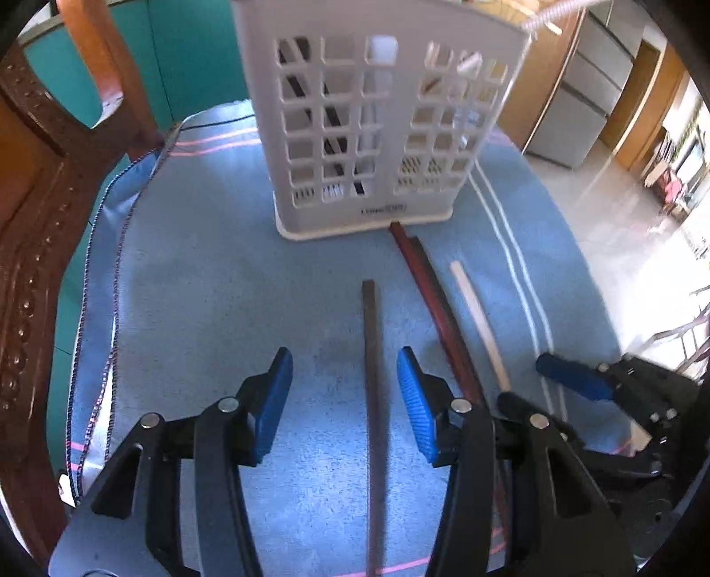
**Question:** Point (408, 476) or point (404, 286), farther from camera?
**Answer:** point (404, 286)

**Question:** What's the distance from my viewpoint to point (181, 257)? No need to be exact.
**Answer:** 161 millimeters

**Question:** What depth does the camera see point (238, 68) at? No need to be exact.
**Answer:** 807 millimeters

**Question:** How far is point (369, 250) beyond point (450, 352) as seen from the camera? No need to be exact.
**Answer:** 34 millimeters

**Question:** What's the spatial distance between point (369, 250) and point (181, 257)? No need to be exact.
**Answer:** 129 millimeters

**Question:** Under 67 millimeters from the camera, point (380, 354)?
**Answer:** nope

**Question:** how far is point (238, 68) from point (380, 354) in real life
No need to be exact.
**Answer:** 1239 millimeters

